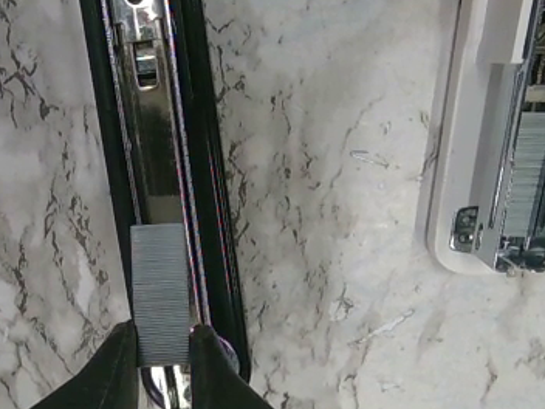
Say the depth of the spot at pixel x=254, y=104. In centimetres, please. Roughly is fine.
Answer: roughly 18 centimetres
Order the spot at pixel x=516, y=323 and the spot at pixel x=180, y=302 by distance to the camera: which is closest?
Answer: the spot at pixel x=180, y=302
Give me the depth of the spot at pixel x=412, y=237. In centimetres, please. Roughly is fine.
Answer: roughly 20 centimetres
